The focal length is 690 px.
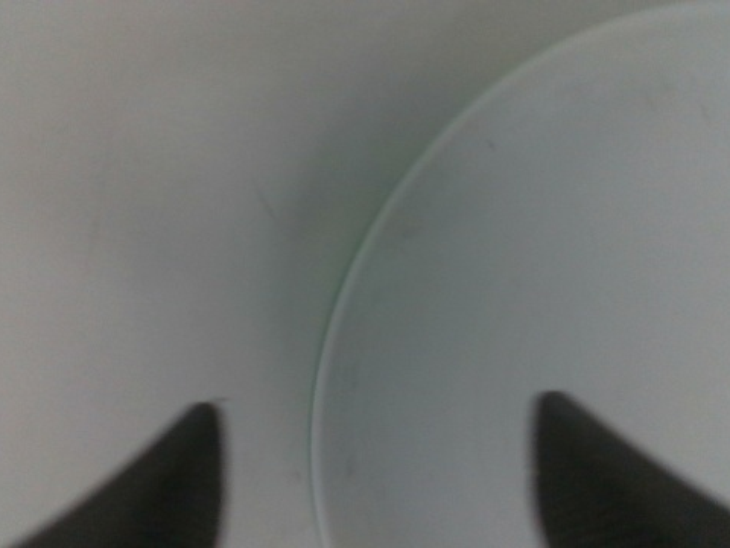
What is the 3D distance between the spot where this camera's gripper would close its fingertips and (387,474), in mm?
54

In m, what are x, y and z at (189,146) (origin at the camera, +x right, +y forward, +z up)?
(-0.039, 0.154, 0.028)

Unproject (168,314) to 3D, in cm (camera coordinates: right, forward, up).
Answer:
(-4.5, 15.8, -0.9)

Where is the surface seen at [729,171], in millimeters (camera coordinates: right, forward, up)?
(94, 179, 27)

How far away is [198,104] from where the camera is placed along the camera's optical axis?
0.502 feet

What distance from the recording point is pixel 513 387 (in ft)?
0.568

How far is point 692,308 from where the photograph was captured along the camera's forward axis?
183mm

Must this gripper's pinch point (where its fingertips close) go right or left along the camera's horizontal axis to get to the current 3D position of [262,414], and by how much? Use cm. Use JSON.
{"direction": "left", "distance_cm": 2.8}

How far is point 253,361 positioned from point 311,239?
32 millimetres

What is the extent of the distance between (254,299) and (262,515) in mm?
54

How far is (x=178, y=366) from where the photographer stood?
16.0 cm

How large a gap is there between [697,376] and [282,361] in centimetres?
11.1

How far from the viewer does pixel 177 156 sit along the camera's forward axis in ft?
0.504

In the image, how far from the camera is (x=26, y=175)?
0.148m

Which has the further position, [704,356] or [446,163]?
[704,356]

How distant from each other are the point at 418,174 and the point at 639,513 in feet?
0.328

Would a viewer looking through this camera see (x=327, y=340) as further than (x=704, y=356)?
No

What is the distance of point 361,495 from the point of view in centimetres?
16.6

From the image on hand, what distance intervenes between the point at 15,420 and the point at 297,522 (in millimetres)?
70

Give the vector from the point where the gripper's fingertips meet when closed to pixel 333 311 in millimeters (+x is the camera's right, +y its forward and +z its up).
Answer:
(-11, 42, 20)

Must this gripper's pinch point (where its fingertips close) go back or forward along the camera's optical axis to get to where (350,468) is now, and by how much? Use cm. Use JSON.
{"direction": "forward", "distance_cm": 4.6}

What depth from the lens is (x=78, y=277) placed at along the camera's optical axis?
15.3 cm

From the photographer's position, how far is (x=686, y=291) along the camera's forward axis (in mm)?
182

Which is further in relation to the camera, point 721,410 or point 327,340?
point 721,410
